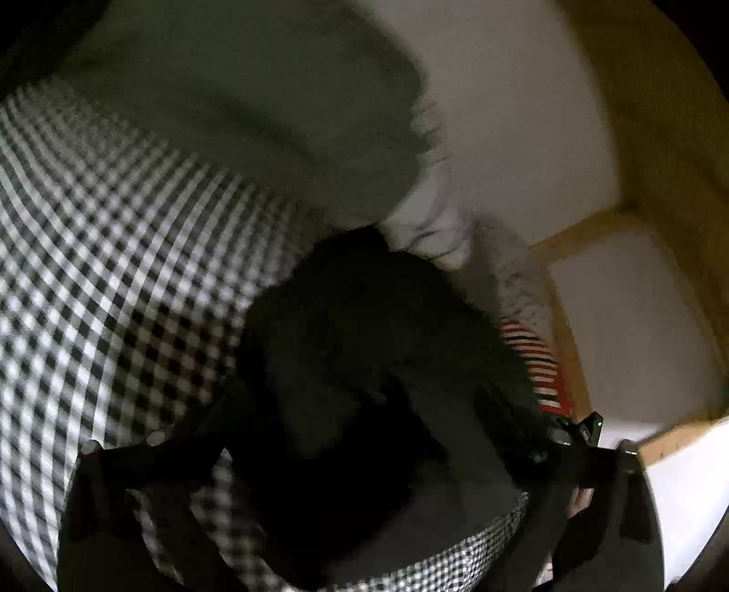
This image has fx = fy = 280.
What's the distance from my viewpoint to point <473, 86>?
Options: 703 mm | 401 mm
703 mm
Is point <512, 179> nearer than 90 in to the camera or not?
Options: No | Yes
Yes
